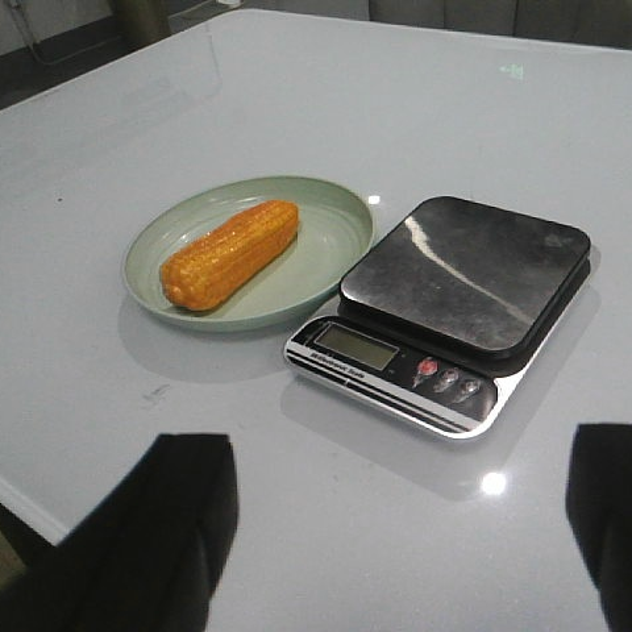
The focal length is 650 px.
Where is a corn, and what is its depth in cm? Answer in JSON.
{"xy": [202, 275], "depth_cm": 45.7}
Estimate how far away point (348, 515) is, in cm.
34.7
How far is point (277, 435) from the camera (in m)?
0.394
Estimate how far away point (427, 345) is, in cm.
40.3
